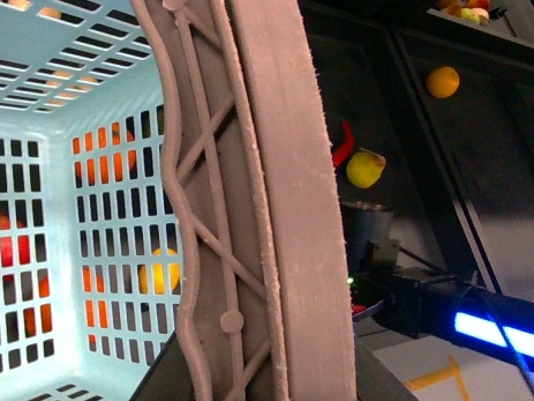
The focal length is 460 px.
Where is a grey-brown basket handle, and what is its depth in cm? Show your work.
Pixel: (249, 186)
Edges: (170, 206), (335, 183)
Apparent size = √((335 − 170)² + (206 − 183)²) = 167 px
Physical size ≈ 2.6 cm
Distance = focal length × physical size / apparent size = 460 × 2.6 / 167 = 7.2 cm
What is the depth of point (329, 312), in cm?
6.9
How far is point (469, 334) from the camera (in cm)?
36.4
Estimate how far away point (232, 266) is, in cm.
7.1
